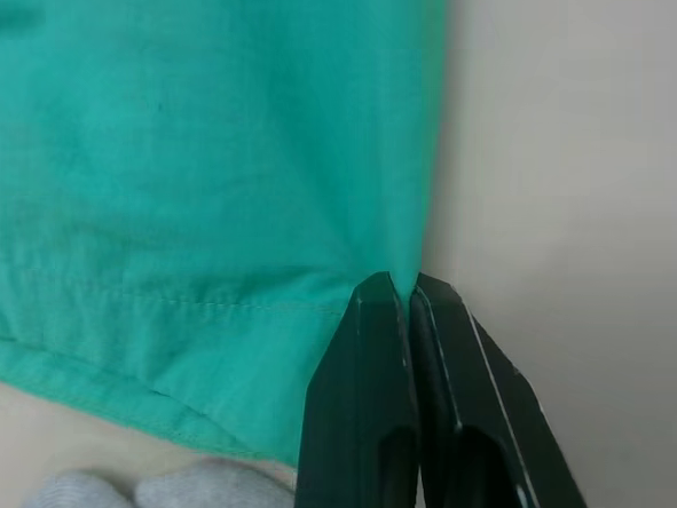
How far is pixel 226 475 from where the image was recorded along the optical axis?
10.3cm

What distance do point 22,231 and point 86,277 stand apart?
22mm

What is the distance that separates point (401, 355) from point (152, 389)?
7.3cm

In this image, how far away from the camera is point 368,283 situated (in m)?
0.080

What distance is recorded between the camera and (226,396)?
0.102m

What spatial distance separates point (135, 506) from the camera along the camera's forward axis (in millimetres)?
114

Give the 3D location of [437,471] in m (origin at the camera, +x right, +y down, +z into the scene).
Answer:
(0.014, 0.030, 0.062)

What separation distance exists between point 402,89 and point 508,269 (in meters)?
0.041

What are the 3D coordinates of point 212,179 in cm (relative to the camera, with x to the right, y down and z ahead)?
(-2.8, -1.7, 10.1)

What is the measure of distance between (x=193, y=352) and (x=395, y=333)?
0.188 feet

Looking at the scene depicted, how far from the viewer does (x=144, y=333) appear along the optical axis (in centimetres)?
10.9

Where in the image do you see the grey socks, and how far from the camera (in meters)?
(142,500), 0.113 meters

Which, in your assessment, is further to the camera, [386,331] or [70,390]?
[70,390]

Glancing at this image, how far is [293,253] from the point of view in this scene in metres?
0.100

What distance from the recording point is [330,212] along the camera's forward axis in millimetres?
98

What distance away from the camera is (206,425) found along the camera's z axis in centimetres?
10.4

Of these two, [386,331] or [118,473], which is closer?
[386,331]

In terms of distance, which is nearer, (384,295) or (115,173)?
(384,295)
